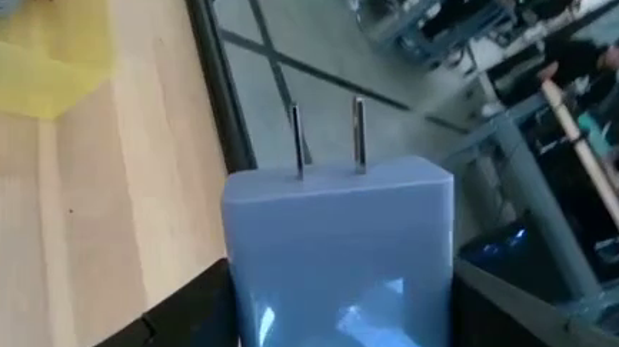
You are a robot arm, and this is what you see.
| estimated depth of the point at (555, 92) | 260 centimetres. |
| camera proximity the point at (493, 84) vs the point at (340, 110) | The point at (340, 110). |
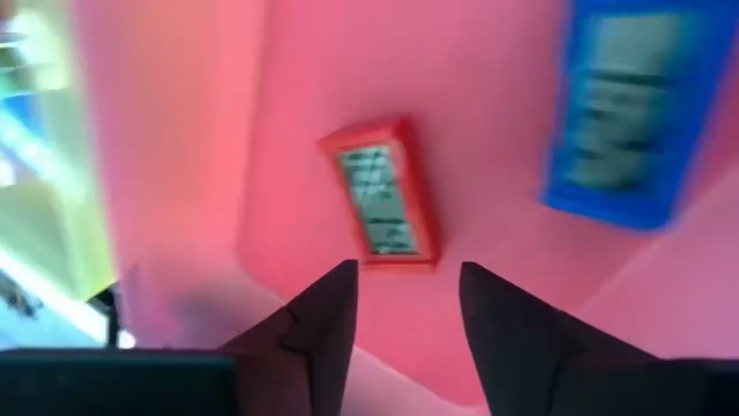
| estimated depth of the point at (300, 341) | 6 centimetres. |
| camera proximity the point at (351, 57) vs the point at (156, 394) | The point at (156, 394). |
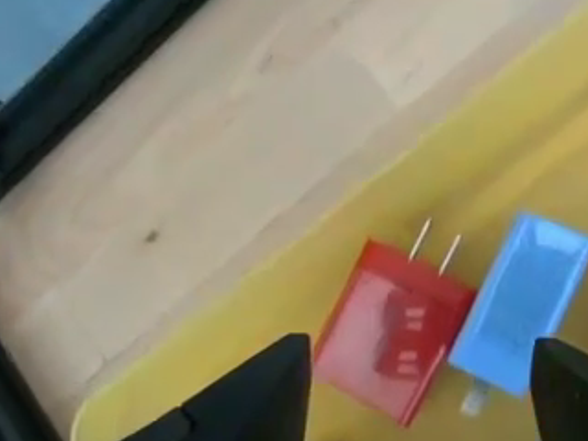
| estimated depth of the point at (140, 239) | 28 centimetres. |
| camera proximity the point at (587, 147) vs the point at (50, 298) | The point at (587, 147). |
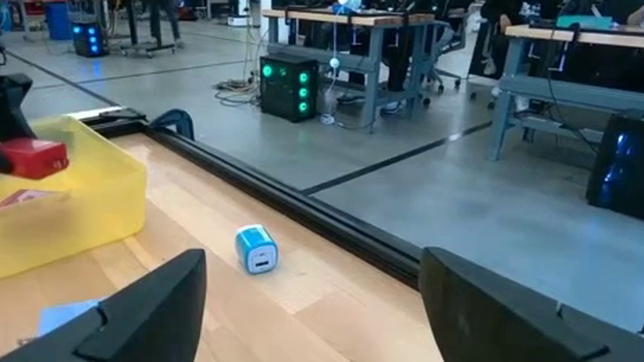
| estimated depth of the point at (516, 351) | 7 centimetres. |
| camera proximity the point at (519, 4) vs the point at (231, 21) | The point at (519, 4). |
